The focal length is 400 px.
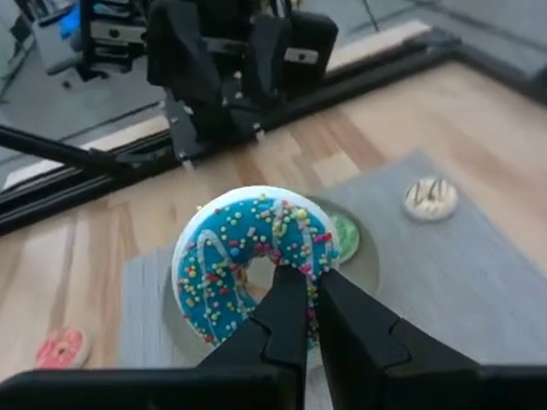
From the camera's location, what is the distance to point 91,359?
1.176 feet

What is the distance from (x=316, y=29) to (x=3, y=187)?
559mm

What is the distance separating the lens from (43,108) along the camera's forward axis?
3015mm

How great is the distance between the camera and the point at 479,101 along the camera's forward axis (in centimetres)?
50.1

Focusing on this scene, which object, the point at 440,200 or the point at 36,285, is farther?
the point at 36,285

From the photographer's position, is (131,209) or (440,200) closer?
(440,200)

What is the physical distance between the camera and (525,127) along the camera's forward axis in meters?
0.446

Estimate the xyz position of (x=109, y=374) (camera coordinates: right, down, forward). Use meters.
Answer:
(-0.015, 0.015, 0.035)

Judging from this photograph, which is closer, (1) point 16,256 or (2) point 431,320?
(2) point 431,320

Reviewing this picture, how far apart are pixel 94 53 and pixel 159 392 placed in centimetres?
30.2

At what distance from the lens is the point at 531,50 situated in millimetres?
2270

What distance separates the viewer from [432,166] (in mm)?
437

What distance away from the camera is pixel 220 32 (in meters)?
0.298

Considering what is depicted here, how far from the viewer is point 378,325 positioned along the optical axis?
7.2cm

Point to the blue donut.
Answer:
(251, 276)

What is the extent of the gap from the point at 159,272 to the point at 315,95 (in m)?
0.332

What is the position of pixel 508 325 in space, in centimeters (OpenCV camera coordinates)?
(17.3, 8.9, 29.3)

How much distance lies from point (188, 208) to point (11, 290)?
0.222 m
